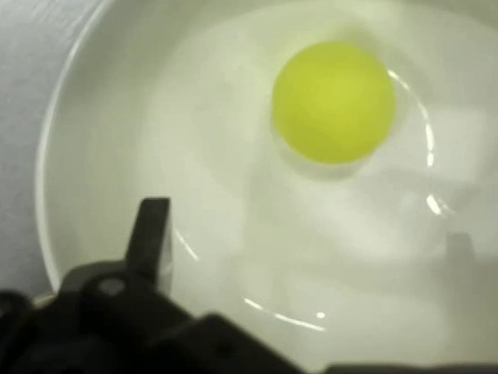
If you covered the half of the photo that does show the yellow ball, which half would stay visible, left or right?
left
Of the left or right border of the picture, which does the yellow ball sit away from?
left
